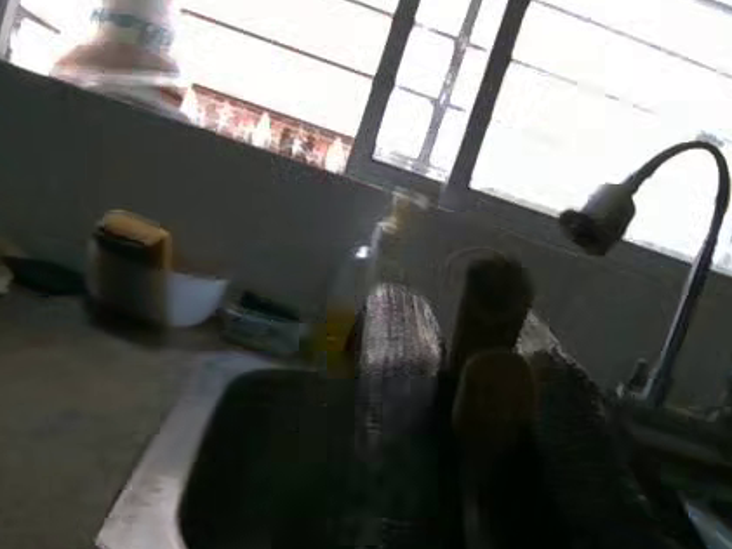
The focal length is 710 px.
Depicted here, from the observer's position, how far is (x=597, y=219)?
1.610 feet

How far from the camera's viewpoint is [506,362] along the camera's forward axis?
0.070 meters

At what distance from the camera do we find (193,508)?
0.364m

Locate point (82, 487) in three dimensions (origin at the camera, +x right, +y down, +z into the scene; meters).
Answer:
(-0.144, 0.109, 0.366)

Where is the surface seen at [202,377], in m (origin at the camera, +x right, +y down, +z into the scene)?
(-0.125, 0.079, 0.549)

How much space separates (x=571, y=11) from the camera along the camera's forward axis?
98.2 centimetres

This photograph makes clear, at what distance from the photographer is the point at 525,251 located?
78.6cm

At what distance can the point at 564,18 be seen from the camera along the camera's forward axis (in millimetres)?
981

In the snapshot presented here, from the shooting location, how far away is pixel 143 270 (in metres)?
0.655

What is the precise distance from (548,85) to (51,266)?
0.684 metres

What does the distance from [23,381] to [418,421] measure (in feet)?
1.537

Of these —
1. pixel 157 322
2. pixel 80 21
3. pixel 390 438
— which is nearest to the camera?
pixel 390 438

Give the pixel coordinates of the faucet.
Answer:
(602,216)

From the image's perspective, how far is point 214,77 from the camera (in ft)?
3.198

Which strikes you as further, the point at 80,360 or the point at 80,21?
the point at 80,21

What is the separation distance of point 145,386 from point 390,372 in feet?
1.619

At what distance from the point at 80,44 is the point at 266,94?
0.794 feet

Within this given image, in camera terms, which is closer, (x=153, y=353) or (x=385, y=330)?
(x=385, y=330)
